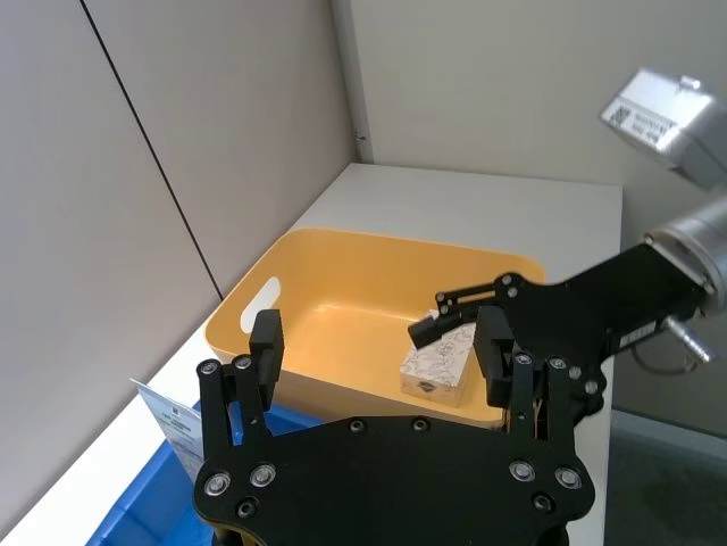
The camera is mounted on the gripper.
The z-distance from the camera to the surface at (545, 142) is 81.2 centimeters.
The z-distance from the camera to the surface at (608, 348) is 22.3 centimeters.
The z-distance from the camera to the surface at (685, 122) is 15.9 centimeters.
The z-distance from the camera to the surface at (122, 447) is 46.8 centimeters.
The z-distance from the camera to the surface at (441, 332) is 26.7 centimeters.
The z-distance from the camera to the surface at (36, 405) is 42.1 centimeters.
